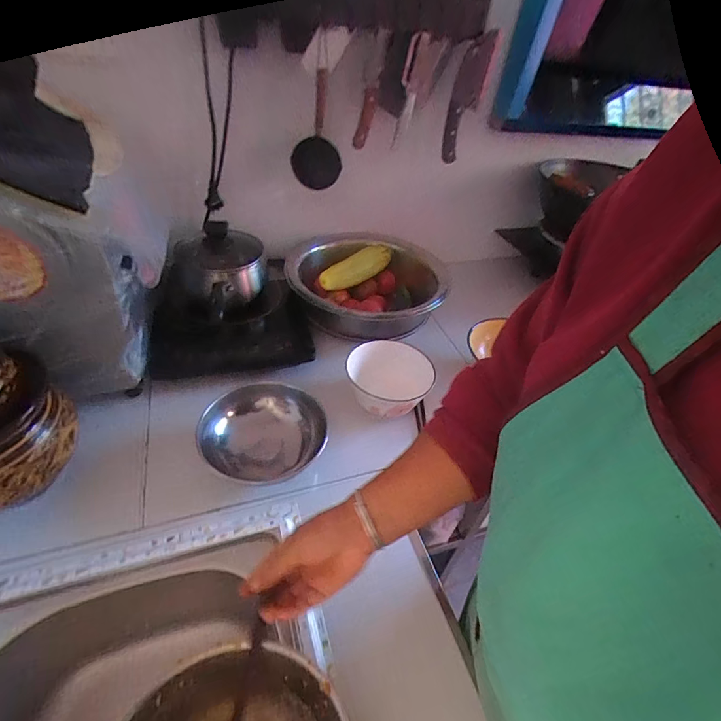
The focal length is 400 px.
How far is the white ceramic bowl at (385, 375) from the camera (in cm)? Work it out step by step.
Edges: (347, 375), (435, 375)
Real size: about 15.7 cm
Size in pixels = 435 - 347 = 88 px
Distance = focal length * real size / size in pixels = 400 * 15.7 / 88 = 71.4 cm
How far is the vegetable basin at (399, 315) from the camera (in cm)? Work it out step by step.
Edges: (285, 278), (449, 278)
Real size: about 37.1 cm
Size in pixels = 449 - 285 = 164 px
Distance = focal length * real size / size in pixels = 400 * 37.1 / 164 = 90.5 cm
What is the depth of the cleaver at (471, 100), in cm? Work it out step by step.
Edges: (486, 32), (445, 164)
Real size: about 27.5 cm
Size in pixels = sqrt((486 - 445)^2 + (164 - 32)^2) = 138 px
Distance = focal length * real size / size in pixels = 400 * 27.5 / 138 = 79.7 cm
